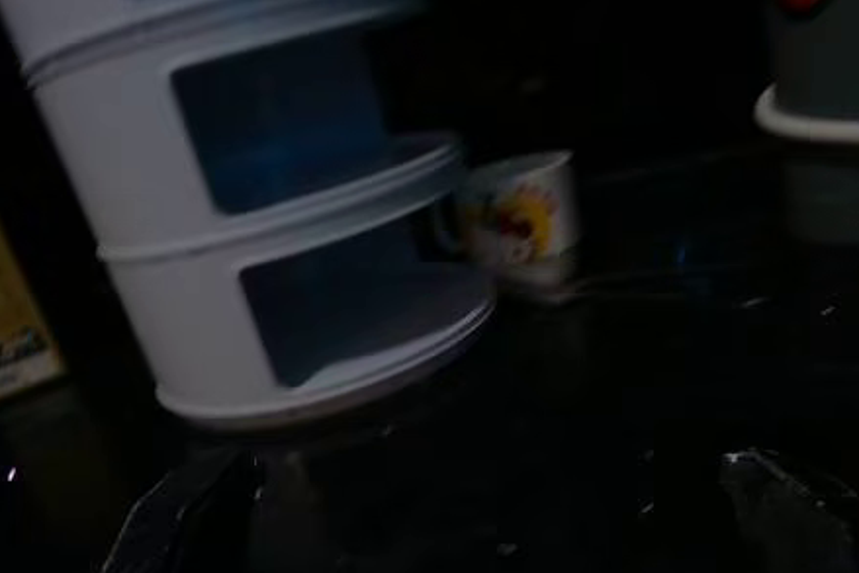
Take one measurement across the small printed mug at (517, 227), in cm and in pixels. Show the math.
True size ≈ 7.8 cm
Opposite edges: (464, 235), (578, 220)
Apparent size = √((578 - 464)² + (235 - 220)²) = 115 px
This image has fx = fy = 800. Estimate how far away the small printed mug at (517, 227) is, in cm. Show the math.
Distance = focal length · true size / apparent size = 800 · 7.8 / 115 = 54.3 cm
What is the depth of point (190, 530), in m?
0.079
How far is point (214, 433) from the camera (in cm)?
47.6
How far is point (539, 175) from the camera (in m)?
0.520
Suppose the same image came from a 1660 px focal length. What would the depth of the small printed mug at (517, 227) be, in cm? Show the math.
Distance = focal length · true size / apparent size = 1660 · 7.8 / 115 = 112.6 cm
